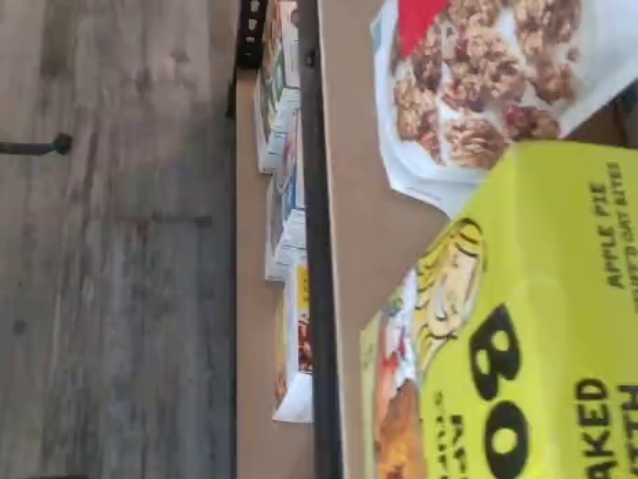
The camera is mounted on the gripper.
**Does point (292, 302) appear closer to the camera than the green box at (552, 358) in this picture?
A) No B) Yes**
A

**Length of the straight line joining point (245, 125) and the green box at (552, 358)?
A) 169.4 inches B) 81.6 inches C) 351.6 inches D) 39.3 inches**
D

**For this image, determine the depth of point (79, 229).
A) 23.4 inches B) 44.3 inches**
B

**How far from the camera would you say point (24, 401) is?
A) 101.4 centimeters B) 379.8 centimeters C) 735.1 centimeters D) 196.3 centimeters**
A

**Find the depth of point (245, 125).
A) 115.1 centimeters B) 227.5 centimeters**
A

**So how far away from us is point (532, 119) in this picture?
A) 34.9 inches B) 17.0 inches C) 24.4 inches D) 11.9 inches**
D

